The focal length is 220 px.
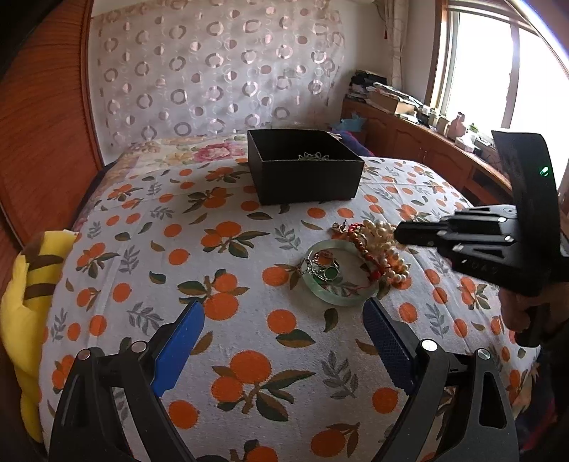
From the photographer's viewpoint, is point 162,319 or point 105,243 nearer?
point 162,319

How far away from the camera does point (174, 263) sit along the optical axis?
18.5 cm

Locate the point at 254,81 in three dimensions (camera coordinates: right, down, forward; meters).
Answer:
(-0.268, -1.430, 1.559)

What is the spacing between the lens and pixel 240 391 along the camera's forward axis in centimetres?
11.5

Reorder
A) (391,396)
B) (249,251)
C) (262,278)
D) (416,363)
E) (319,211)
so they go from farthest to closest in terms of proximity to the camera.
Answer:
(319,211) → (249,251) → (262,278) → (391,396) → (416,363)

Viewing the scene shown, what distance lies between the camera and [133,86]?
118.2 centimetres

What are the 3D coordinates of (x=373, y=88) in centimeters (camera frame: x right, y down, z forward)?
(79.7, -137.5, 148.0)

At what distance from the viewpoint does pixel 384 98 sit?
1403 mm

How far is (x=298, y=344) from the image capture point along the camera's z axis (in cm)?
14.3

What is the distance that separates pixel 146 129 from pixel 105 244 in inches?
78.05

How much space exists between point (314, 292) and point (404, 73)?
2.372 meters

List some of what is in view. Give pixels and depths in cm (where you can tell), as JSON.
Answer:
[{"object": "cluttered wooden counter", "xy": [427, 142], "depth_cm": 115.7}, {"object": "yellow plush toy", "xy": [21, 306]}, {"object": "jade bangle", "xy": [338, 272]}]

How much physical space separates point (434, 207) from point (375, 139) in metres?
1.687

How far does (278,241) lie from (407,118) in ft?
5.831

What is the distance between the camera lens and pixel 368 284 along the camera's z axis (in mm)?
184

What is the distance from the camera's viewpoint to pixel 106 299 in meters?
0.145

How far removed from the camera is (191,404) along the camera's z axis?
0.103 m

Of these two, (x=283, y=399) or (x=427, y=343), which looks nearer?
(x=427, y=343)
